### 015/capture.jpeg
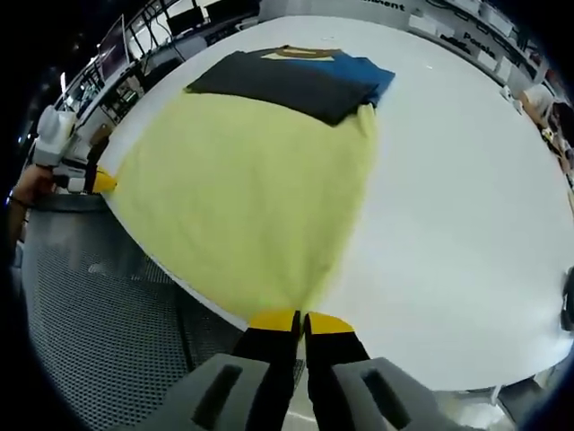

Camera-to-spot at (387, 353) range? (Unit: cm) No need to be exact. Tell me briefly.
It's about 10 centimetres away.
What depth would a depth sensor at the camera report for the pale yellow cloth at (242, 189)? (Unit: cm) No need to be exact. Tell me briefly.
Looks like 16 centimetres.
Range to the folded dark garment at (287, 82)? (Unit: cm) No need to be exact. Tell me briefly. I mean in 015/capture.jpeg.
I'd say 21 centimetres.
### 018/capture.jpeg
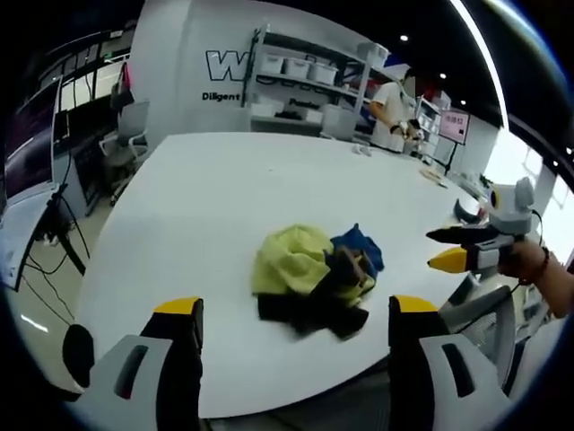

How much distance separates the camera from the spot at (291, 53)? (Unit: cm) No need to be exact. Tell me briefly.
The spot at (291, 53) sits about 208 centimetres away.
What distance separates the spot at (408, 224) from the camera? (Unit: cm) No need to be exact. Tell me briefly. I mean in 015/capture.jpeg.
Around 13 centimetres.
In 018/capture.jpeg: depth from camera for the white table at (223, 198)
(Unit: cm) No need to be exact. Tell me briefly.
Maybe 45 centimetres.
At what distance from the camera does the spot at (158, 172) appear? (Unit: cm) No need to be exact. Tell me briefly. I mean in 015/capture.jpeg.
The spot at (158, 172) sits about 18 centimetres away.
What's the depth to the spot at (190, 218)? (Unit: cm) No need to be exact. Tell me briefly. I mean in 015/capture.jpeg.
Depth: 15 centimetres.
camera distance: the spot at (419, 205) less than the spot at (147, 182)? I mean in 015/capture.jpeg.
Yep.
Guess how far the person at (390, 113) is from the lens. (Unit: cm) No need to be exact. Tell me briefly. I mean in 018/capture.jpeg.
Somewhere near 132 centimetres.
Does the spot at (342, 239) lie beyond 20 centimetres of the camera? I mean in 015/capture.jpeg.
Nope.
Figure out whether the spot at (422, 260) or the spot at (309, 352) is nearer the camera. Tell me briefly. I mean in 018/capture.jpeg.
It looks like the spot at (309, 352) is nearer.
